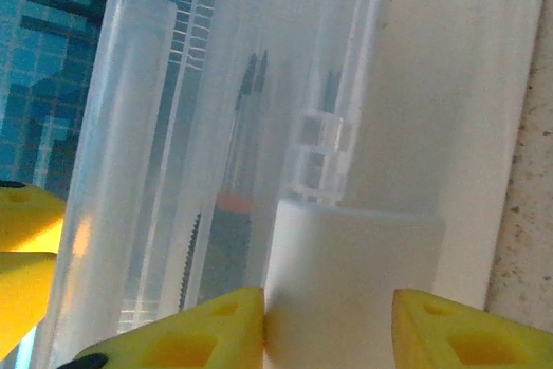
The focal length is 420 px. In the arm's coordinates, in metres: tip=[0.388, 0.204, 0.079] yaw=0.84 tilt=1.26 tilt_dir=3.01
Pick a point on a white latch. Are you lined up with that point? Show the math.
White latch: at (354, 258)
Where the gripper would land if lowered straight down: (331, 310)
Error right in the picture ~ 0.003 m
Error up in the picture ~ 0.011 m
Picture right, in the arm's axes = (cos(yaw), sin(yaw)) = (cos(0.84), sin(0.84)) = (0.667, 0.745)
Picture up, in the arm's axes = (-sin(yaw), cos(yaw)) = (-0.745, 0.667)
Move = error right * picture right + error up * picture up = 0.003 * (0.667, 0.745) + 0.011 * (-0.745, 0.667) = (-0.006, 0.010) m
Target = tip + move = (0.388, 0.204) + (-0.006, 0.010) = (0.382, 0.214) m
Length of the move = sqrt((-0.006)**2 + 0.010**2) = 0.012 m
Lined up (within 0.02 m)? 0.012 < 0.02, so yes
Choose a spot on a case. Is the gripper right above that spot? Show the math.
Case: at (428, 56)
Where the gripper would land if lowered straight down: (331, 310)
Error right in the picture ~ 0.023 m
Error up in the picture ~ 0.061 m
Picture right, in the arm's axes = (cos(yaw), sin(yaw)) = (cos(0.84), sin(0.84)) = (0.667, 0.745)
Picture up, in the arm's axes = (-sin(yaw), cos(yaw)) = (-0.745, 0.667)
Move = error right * picture right + error up * picture up = 0.023 * (0.667, 0.745) + 0.061 * (-0.745, 0.667) = (-0.030, 0.058) m
Target = tip + move = (0.388, 0.204) + (-0.030, 0.058) = (0.358, 0.262) m
Length of the move = sqrt((-0.030)**2 + 0.058**2) = 0.065 m
Lined up (within 0.02 m)? 0.065 >= 0.02, so no
